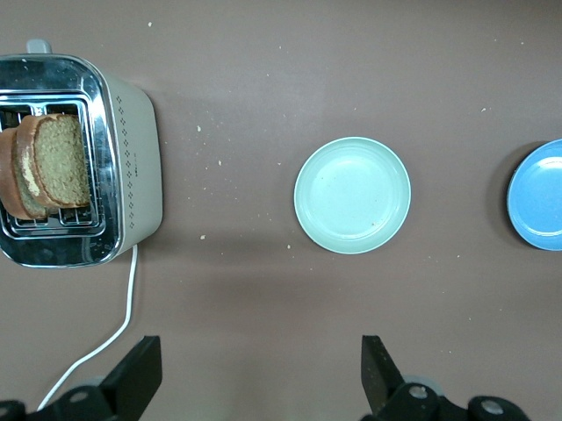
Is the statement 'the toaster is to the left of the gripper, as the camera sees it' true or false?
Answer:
true
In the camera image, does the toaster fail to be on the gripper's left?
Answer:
no
